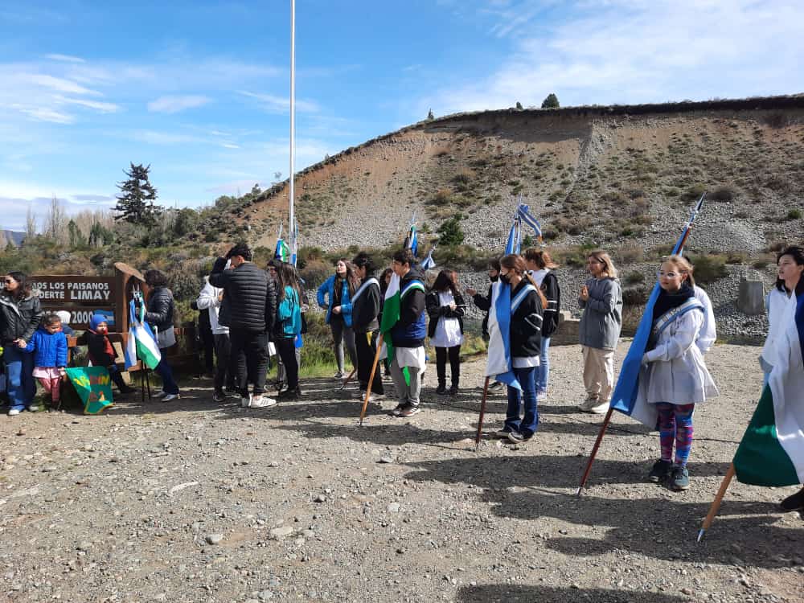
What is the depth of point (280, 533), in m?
3.990
